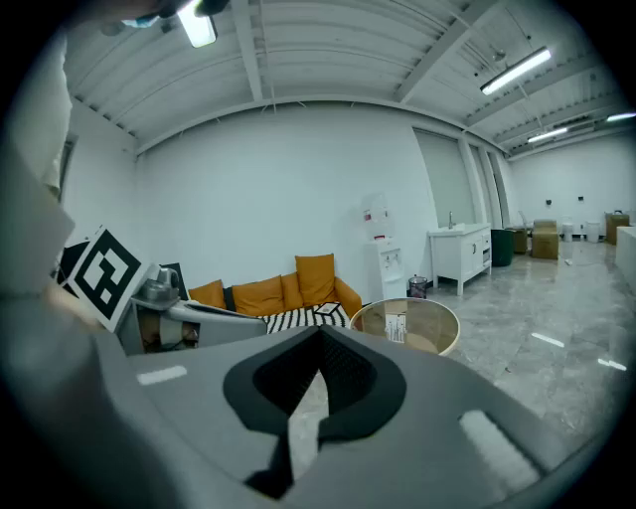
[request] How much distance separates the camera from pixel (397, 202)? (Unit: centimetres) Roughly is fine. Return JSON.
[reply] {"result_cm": 164}
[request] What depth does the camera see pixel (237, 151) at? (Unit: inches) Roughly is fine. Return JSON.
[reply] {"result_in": 55}
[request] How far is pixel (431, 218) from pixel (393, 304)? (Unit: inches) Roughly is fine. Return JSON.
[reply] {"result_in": 59}
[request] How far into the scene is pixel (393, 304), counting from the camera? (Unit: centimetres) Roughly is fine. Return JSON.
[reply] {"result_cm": 97}
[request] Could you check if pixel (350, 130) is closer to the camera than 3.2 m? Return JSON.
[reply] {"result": true}
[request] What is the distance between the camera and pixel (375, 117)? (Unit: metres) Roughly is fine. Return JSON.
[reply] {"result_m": 1.55}
